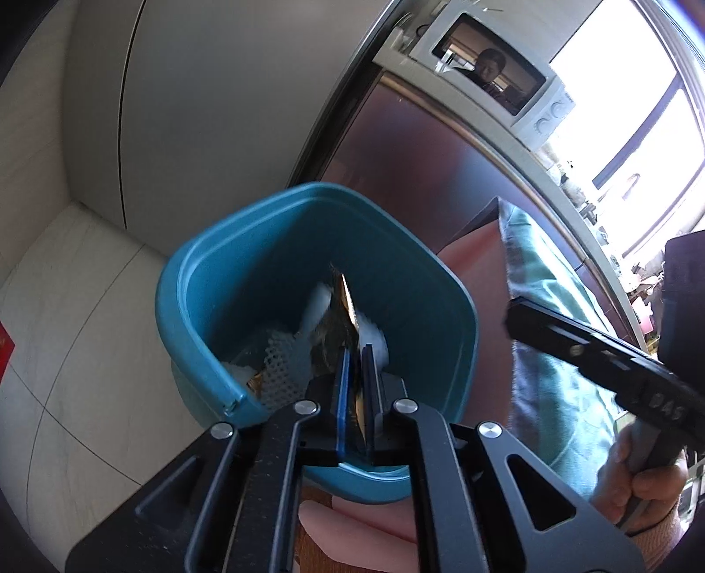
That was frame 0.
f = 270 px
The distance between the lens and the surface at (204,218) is 57 centimetres.
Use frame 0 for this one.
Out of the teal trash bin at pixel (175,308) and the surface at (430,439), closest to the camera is the surface at (430,439).
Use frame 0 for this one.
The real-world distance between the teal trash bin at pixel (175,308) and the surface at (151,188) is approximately 67 centimetres.
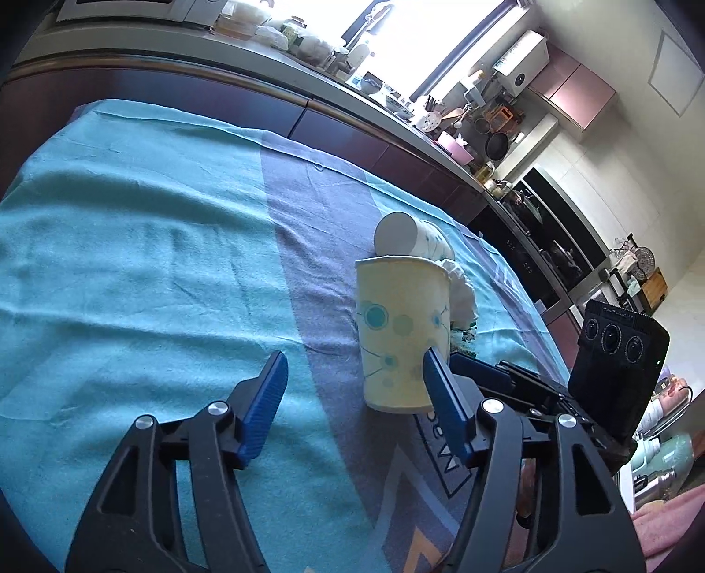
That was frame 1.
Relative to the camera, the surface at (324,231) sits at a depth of 24 centimetres.
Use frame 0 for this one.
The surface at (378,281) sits 25 centimetres from the camera.
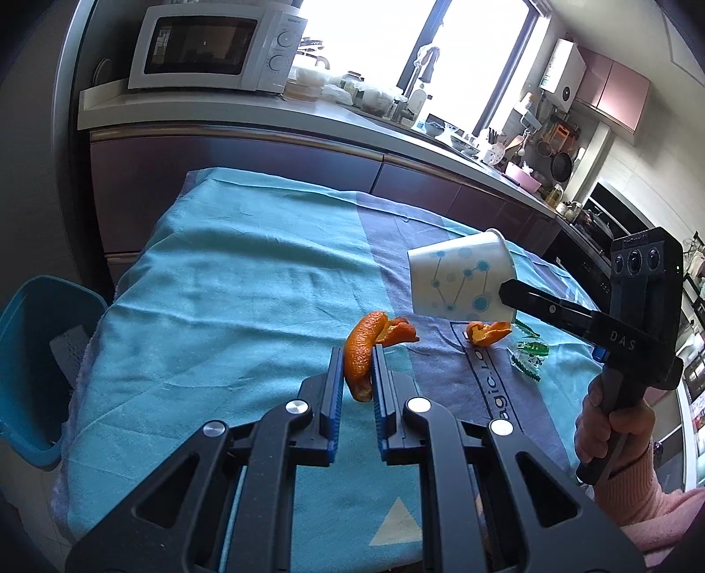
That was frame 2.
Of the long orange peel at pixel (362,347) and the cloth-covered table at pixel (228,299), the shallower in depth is the long orange peel.
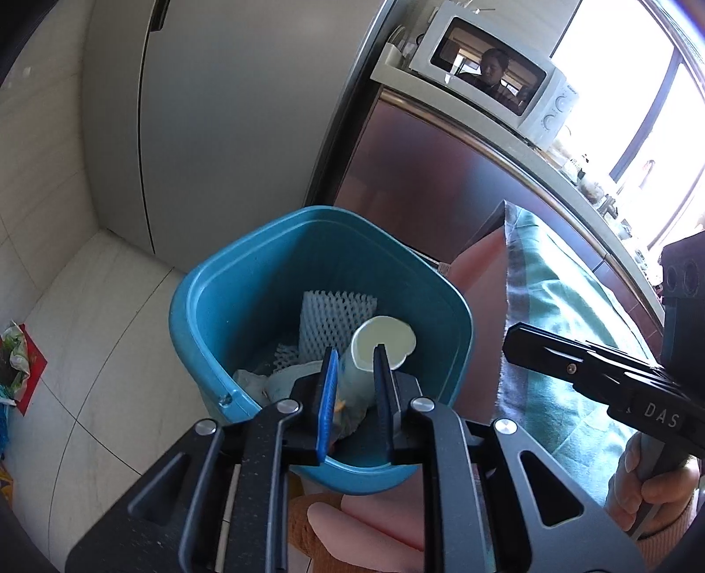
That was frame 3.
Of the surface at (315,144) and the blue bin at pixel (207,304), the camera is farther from the surface at (315,144).
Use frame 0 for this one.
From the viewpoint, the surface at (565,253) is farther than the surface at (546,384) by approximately 43 centimetres.
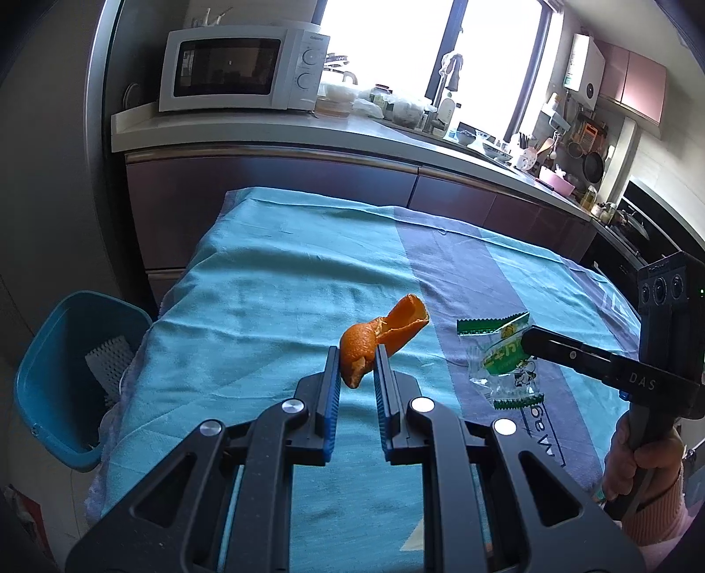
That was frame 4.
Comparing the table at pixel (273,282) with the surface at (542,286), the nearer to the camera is the table at pixel (273,282).
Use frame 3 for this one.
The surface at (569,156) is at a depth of 60 centimetres.
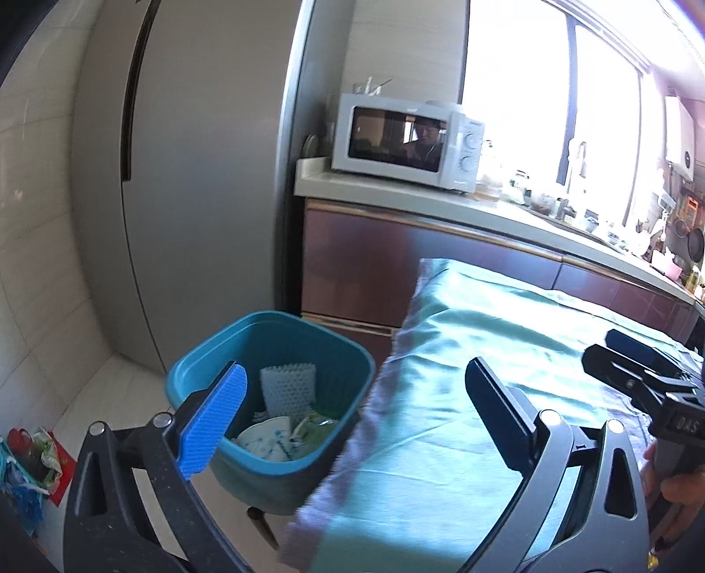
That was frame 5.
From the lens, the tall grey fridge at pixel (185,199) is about 53 centimetres away.
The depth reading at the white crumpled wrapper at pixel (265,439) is 31 centimetres.
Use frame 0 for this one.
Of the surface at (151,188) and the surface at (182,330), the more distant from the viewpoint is the surface at (151,188).
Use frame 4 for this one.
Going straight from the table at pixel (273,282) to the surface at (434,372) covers 16 centimetres.
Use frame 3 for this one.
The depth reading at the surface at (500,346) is 17 centimetres.
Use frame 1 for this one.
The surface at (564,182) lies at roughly 149 centimetres from the camera.
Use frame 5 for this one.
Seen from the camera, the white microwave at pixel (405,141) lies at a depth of 70 centimetres.
